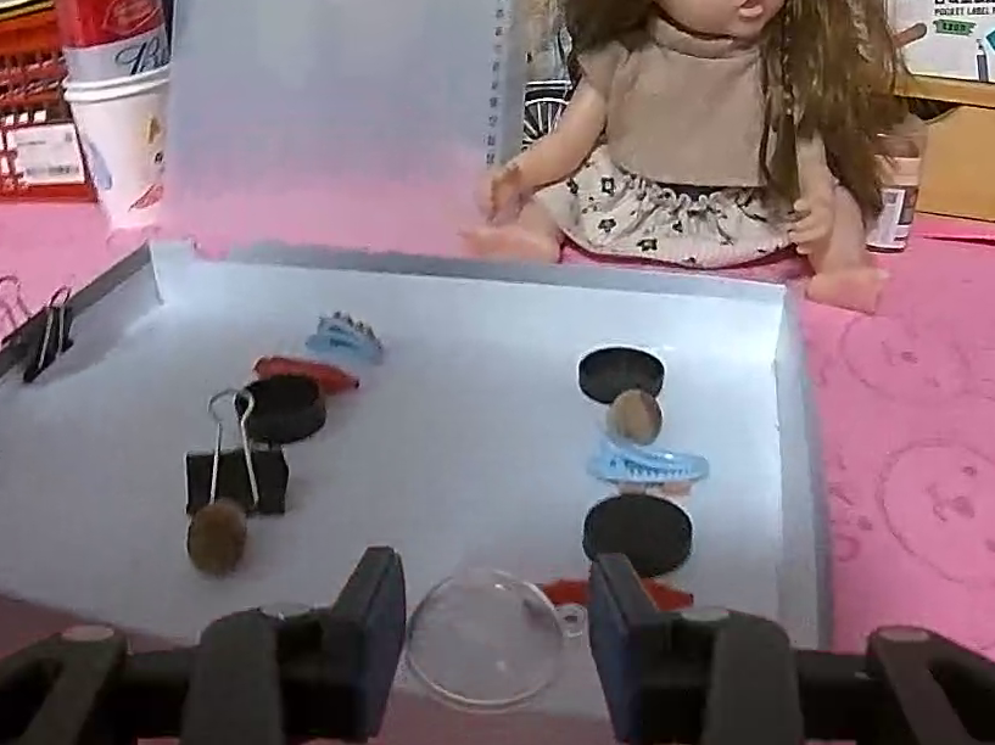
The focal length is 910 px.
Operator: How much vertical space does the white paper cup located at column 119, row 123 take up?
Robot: Roughly 9.0 centimeters
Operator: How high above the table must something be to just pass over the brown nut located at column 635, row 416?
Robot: Roughly 1.7 centimeters
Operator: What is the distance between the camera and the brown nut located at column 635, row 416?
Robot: Roughly 31.4 centimeters
